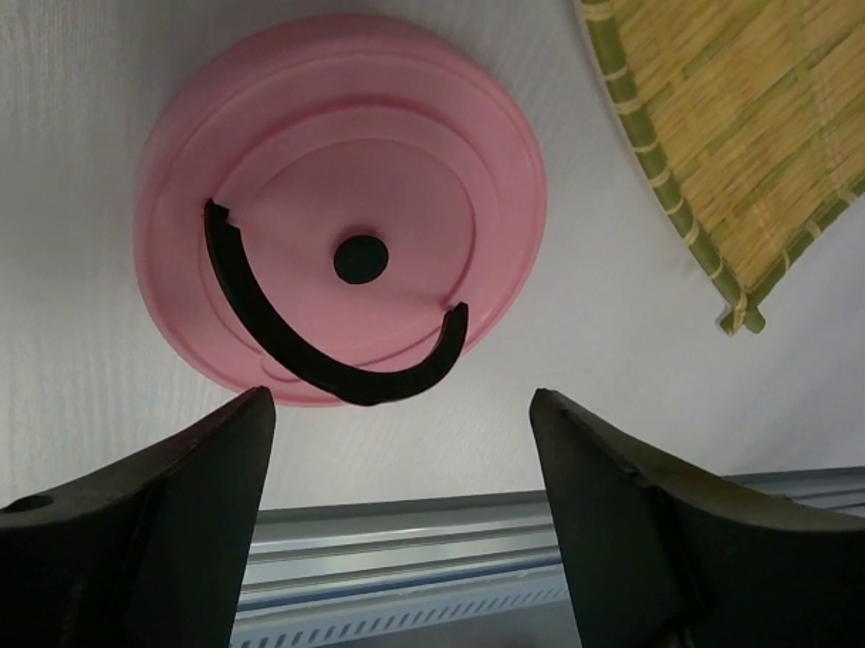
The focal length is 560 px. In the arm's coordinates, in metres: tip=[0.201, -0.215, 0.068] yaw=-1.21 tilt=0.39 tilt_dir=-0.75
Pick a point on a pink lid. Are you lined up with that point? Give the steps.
Pink lid: at (355, 147)
Spot straight below the gripper: (397, 387)
Offset right in the image ≈ 0.000 m
Offset up in the image ≈ 0.056 m
Image right, in the arm's axes = (cos(yaw), sin(yaw)) = (cos(-1.21), sin(-1.21)) = (0.353, -0.936)
Image up, in the arm's axes = (-sin(yaw), cos(yaw)) = (0.936, 0.353)
Move = offset right × image right + offset up × image up = 0.000 × (0.353, -0.936) + 0.056 × (0.936, 0.353) = (0.052, 0.020) m
Goal = tip + move = (0.201, -0.215) + (0.052, 0.020) = (0.253, -0.195) m
Length of the move = √(0.052² + 0.020²) = 0.056 m
Lined up (within 0.02 m)? 0.056 ≥ 0.02, so no
